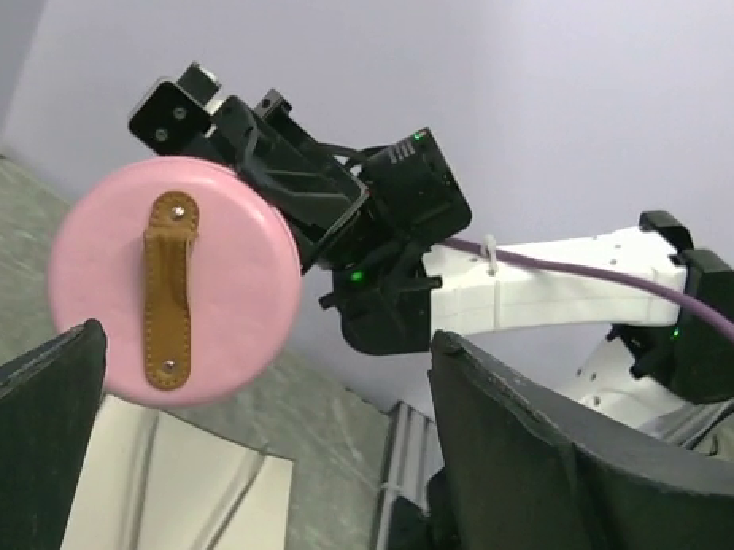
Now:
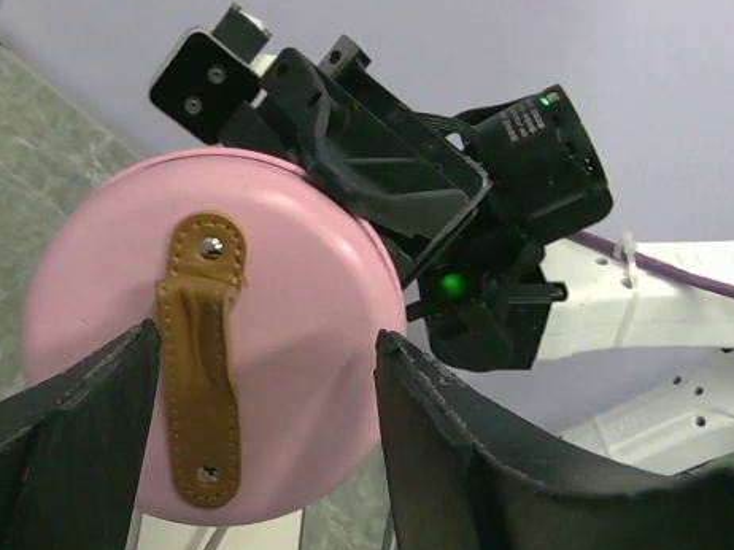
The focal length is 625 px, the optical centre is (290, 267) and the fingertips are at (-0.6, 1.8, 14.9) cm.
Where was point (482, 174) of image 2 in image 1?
[361, 185]
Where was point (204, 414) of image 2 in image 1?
[168, 323]
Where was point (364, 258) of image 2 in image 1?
[271, 225]
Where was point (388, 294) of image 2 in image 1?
[287, 252]
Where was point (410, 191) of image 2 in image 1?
[307, 192]
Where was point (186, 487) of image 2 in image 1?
[153, 375]
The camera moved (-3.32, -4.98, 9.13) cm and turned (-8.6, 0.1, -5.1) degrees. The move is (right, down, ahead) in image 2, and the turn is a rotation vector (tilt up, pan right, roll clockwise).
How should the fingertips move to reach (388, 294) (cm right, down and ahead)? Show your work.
In image 1: (287, 252)
Lens distortion: small
Without the rotation = (287, 252) rotated by (8.6, -0.1, 5.1) degrees = (291, 157)
Shift in y = 157 - 294 = -137 px
Pixels from centre = 157 - 267 = -110 px
Depth = (focal length × move down - pixels from centre × move ahead) / shift = (625 × (-4.98) - (-110) × 9.13) / (-137) = (-3112.5 - (-1004.3)) / (-137) = -2108.2 / (-137) = 15.4 cm
Right of the camera = (x - centre x) × depth / focal length = (388 - 290) × 15.4 / 625 = 2.4 cm
Down from the camera = (y - centre y) × depth / focal length = (294 - 267) × 15.4 / 625 = 0.7 cm
Offset = (right, down, depth) - fingertips = (2.4, 0.7, 15.4) - (-0.6, 1.8, 14.9) = (3.0, -1.1, 0.5) cm
Would closing now pinch that exact spot? maybe
